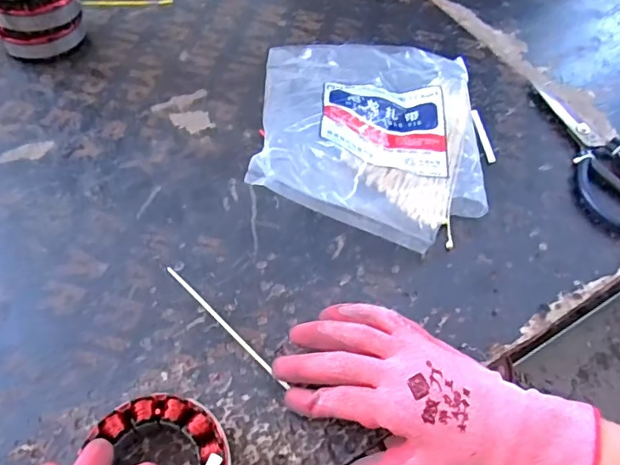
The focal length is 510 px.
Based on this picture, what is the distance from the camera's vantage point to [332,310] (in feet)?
1.150

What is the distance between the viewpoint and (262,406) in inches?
13.40

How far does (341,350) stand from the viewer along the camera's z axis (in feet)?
1.070

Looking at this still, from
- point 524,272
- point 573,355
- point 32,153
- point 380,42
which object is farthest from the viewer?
point 573,355

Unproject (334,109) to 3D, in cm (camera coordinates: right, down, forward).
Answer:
(2.1, -10.7, 44.3)

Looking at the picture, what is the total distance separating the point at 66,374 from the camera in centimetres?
34.7

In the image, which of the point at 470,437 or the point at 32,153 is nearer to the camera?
the point at 470,437

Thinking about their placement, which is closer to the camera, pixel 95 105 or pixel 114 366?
pixel 114 366

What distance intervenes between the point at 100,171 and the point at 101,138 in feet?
0.125

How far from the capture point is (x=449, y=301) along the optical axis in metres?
0.392

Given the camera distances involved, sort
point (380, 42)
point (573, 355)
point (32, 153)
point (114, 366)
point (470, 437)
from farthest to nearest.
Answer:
point (573, 355), point (380, 42), point (32, 153), point (114, 366), point (470, 437)

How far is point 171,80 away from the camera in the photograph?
0.518 metres

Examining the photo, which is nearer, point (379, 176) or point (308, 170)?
point (308, 170)

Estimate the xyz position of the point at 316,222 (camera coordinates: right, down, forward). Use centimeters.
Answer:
(0.5, -0.8, 42.7)

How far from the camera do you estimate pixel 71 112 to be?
0.486 meters

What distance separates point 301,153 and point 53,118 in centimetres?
25.7

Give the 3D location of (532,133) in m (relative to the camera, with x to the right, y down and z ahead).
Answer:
(0.217, -0.096, 0.494)

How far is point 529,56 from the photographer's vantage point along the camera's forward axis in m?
0.564

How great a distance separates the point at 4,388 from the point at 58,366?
3.5 centimetres

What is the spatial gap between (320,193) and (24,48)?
0.351m

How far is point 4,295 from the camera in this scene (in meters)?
0.375

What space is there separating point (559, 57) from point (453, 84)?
15.0cm

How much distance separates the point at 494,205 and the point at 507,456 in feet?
0.731
